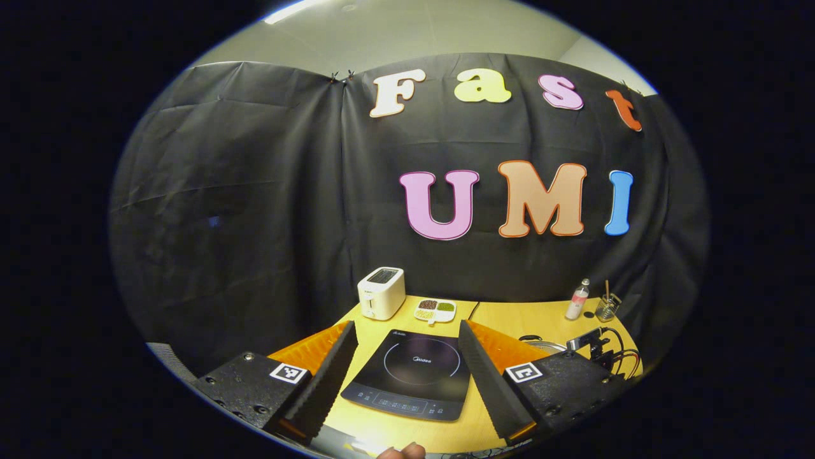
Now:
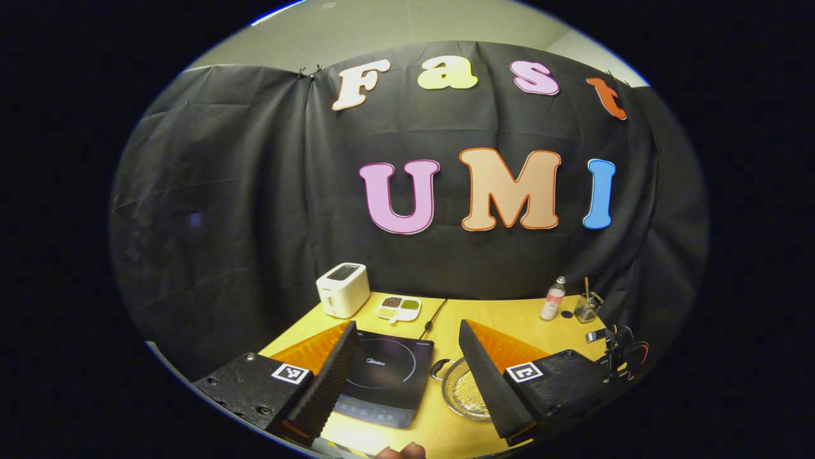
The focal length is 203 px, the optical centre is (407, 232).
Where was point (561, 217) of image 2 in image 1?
[586, 224]
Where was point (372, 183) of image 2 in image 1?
[412, 191]
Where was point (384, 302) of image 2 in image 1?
[421, 305]
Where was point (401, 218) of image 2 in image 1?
[440, 225]
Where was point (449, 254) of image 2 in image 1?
[485, 259]
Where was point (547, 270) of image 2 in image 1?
[572, 274]
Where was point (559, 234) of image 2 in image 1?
[584, 240]
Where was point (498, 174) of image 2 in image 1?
[532, 185]
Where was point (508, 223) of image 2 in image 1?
[540, 230]
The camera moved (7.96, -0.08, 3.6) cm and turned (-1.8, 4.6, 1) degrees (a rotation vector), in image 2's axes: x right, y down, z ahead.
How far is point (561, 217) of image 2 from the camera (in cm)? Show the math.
Same point in image 1: (586, 224)
Lens distortion: too large to triangulate
Depth ≈ 52.0 cm
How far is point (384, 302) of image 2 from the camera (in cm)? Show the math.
Same point in image 1: (421, 305)
Lens distortion: too large to triangulate
Depth ≈ 66.2 cm
